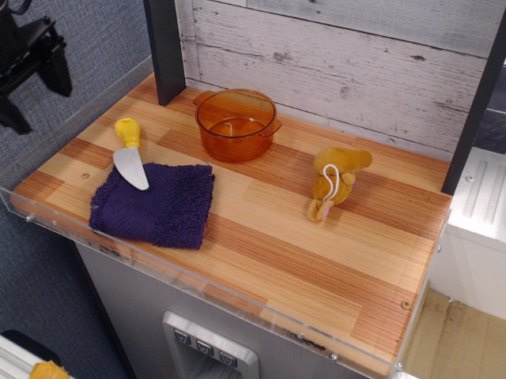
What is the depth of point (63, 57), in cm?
41.9
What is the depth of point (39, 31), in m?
0.398
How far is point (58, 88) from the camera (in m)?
0.442
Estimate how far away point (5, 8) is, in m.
0.348
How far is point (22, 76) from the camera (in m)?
0.401
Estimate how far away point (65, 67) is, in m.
0.425
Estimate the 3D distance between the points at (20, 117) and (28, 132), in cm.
1.9
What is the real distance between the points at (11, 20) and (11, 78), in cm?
5.0
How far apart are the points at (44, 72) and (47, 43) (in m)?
0.033
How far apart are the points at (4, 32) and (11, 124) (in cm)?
7.6
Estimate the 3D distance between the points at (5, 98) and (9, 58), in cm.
3.2
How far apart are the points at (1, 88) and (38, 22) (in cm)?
6.5
